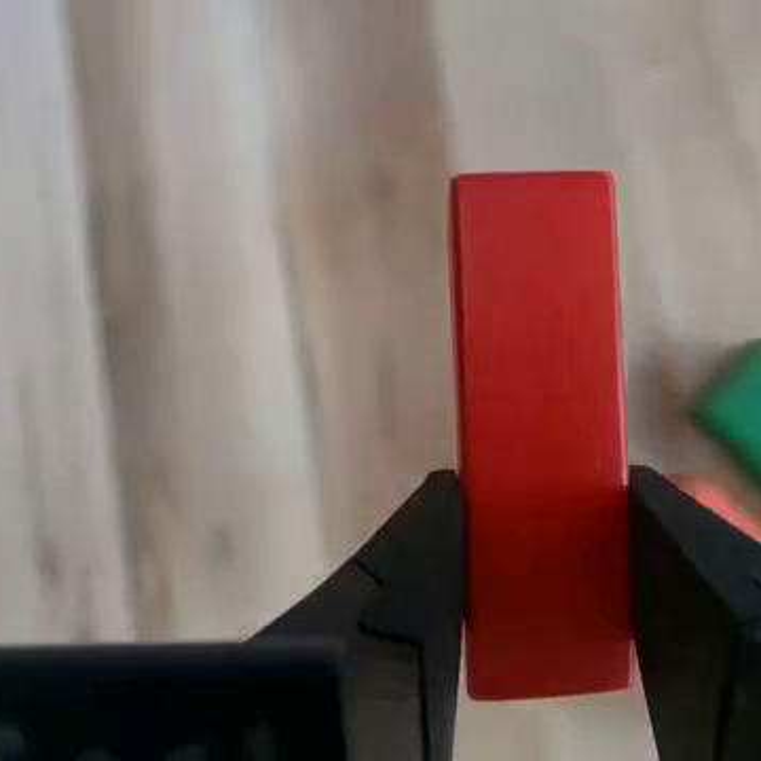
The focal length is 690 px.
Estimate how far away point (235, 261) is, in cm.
16.2
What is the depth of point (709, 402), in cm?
15.5
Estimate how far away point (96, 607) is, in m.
0.151
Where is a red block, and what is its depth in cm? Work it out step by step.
Pixel: (531, 220)
Edges: (531, 175), (551, 694)
Size in pixels = √((551 - 531)² + (694 - 175)²) = 519 px
Real size ≈ 7.2 cm
Distance from the camera = focal length · real size / size in pixels = 690 · 7.2 / 519 = 9.6 cm
